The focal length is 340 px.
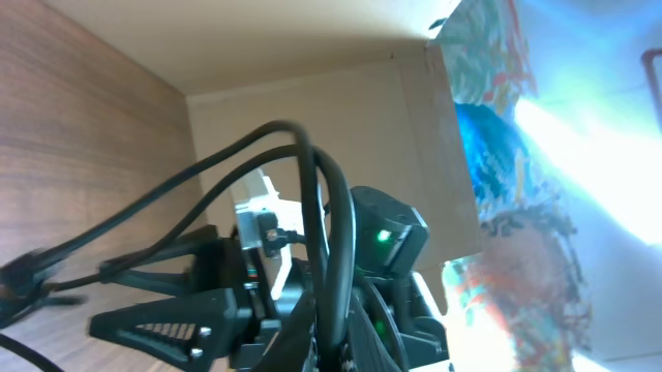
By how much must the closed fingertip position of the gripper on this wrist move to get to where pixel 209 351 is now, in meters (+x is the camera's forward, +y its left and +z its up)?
(0.114, 0.076, -0.070)

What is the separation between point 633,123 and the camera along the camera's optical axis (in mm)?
2090

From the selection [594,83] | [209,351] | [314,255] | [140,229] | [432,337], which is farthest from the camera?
[594,83]

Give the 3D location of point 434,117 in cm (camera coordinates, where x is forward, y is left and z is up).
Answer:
(94.3, -28.9, 19.7)

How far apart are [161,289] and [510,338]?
2530 millimetres

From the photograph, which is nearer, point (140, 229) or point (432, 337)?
point (432, 337)

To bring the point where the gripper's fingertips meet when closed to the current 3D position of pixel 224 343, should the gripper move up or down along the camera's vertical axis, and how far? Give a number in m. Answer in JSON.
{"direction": "down", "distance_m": 0.064}

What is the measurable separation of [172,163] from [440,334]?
0.746 meters

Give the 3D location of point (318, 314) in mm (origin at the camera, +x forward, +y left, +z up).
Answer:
(75, 3, -29)

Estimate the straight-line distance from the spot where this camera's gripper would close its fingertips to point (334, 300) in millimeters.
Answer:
22

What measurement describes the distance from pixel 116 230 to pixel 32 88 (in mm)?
244

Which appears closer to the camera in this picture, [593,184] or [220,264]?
[220,264]

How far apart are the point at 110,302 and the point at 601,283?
268.7 cm

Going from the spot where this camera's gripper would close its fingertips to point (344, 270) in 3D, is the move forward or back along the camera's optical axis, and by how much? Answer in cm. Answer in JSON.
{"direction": "back", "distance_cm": 1.7}

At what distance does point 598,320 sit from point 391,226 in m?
2.689

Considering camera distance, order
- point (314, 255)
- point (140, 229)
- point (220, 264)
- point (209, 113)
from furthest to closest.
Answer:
point (209, 113), point (140, 229), point (220, 264), point (314, 255)

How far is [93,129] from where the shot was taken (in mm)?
558

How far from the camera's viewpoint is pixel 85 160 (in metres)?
0.526

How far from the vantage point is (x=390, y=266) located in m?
0.263

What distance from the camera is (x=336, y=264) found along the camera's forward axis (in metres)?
0.078

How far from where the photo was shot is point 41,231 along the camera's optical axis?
42.6 centimetres

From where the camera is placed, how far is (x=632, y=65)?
6.822 ft

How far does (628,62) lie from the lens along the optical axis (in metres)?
2.080

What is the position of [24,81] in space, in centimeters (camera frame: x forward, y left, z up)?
(44.2, 40.9, 14.1)

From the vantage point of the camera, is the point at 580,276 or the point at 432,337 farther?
the point at 580,276

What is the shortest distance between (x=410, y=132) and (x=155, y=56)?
2.157 feet

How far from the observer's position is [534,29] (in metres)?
2.120
